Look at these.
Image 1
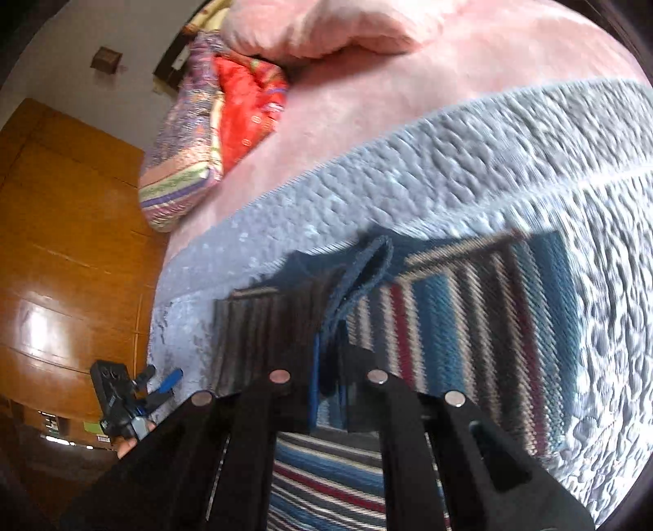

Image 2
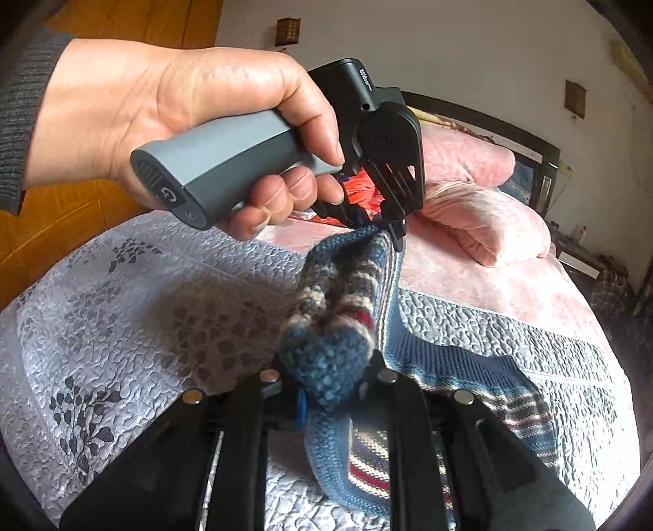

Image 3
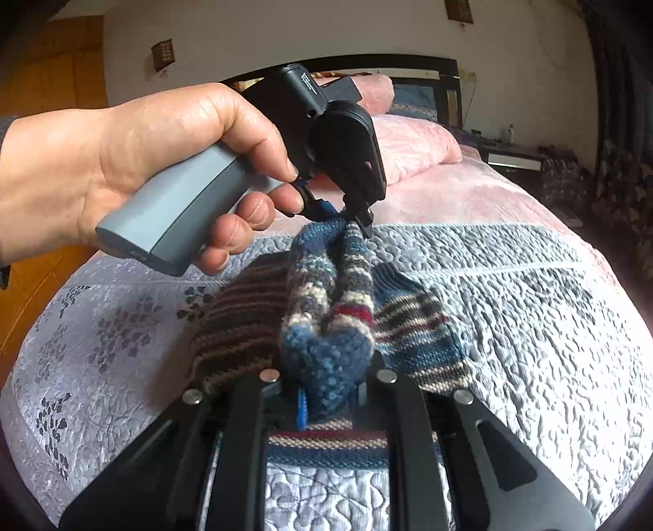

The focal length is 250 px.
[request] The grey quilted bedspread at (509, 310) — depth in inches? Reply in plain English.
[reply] The grey quilted bedspread at (509, 310) sits about 11.5in away.
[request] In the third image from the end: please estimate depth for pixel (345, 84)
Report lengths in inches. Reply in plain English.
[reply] Roughly 17.6in.
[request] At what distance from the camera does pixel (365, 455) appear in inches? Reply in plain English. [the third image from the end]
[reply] Its depth is about 8.6in.
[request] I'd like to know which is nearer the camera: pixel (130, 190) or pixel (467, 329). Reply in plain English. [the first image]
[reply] Pixel (467, 329) is closest.
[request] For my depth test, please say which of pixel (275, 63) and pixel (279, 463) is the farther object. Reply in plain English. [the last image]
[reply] Pixel (275, 63).
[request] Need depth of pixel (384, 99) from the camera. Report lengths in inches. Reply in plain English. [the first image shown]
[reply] 14.0in from the camera.
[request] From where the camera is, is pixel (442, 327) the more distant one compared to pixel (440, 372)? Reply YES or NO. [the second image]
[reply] YES
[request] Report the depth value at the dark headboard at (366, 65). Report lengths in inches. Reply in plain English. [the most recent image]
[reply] 46.0in or so.
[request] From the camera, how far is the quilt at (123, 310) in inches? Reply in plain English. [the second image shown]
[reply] Somewhere near 13.9in.
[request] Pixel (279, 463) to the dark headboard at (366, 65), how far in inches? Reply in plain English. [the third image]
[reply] Close to 69.9in.
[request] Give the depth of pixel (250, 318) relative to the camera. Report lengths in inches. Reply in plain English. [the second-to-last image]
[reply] It's 15.8in away.
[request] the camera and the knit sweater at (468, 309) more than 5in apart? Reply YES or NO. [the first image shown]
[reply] YES
